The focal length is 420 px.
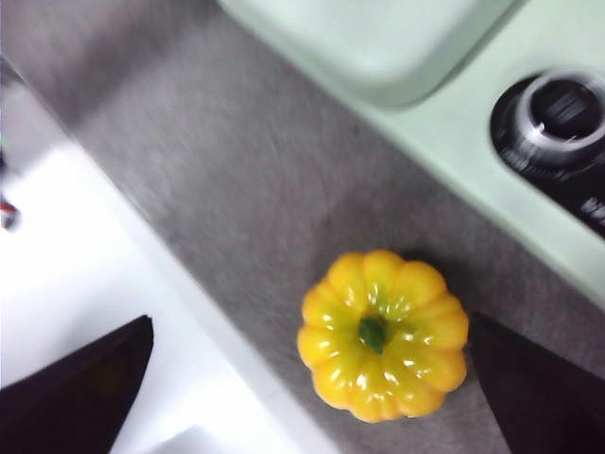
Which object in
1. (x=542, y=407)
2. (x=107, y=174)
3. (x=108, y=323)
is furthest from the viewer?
(x=107, y=174)

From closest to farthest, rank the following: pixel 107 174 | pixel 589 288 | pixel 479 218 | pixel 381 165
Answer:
pixel 589 288 < pixel 479 218 < pixel 381 165 < pixel 107 174

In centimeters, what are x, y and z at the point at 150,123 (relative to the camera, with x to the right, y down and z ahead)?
(-11.8, -7.6, 31.7)

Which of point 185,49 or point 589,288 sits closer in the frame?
point 589,288

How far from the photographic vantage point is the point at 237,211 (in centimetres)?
28.1

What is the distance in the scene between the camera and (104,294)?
30.4 cm

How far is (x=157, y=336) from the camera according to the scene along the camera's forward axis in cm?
28.6

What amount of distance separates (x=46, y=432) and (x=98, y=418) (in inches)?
0.68

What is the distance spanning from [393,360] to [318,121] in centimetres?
15.6

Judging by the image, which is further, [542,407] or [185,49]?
[185,49]

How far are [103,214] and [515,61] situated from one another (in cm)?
28.2

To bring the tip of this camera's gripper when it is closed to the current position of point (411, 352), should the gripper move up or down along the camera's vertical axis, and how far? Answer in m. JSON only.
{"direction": "down", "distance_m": 0.026}

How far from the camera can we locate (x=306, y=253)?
26.2 cm

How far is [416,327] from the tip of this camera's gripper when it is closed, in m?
0.082

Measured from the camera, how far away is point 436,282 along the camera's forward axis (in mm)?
194

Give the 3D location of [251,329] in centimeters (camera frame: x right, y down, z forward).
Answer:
(-3.6, 6.5, 26.5)

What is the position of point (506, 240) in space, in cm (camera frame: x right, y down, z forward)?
(10.4, 0.8, 22.7)

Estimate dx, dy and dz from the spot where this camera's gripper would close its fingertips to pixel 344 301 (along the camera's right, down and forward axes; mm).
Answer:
(15, 6, 79)

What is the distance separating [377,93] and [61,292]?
27.1 centimetres

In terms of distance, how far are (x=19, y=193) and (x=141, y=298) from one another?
15.1cm

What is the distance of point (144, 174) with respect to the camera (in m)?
0.311

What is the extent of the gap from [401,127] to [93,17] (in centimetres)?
30.2

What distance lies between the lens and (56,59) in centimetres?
36.1

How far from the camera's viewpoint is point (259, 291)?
0.267 m

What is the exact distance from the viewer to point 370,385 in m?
0.187

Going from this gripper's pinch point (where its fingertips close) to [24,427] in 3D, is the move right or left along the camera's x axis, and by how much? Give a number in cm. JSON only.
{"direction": "left", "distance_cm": 5.2}

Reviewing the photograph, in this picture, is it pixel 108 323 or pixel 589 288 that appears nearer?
pixel 589 288
